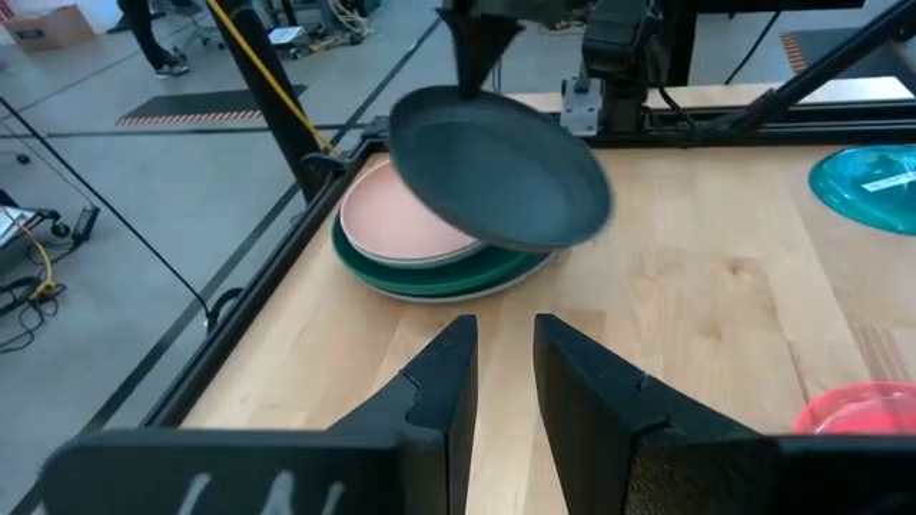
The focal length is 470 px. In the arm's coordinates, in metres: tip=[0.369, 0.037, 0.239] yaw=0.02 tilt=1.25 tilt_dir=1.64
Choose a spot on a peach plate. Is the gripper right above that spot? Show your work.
Peach plate: pixel (405, 222)
Spot straight below the gripper: below the picture
Gap right in the picture: about -0.102 m
Gap up in the picture: about 0.352 m
Picture right, in the arm's axes = (cos(yaw), sin(yaw)) = (cos(0.02), sin(0.02)) = (1.000, 0.020)
Picture up, in the arm's axes = (-sin(yaw), cos(yaw)) = (-0.020, 1.000)
Move = gap right * picture right + gap up * picture up = -0.102 * (1.000, 0.020) + 0.352 * (-0.020, 1.000) = (-0.109, 0.350) m
New position = tip + move = (0.369, 0.037) + (-0.109, 0.350) = (0.260, 0.387) m
Length of the move = sqrt((-0.109)^2 + 0.350^2) = 0.367 m
Lined up (within 0.02 m)? 0.367 >= 0.02, so no
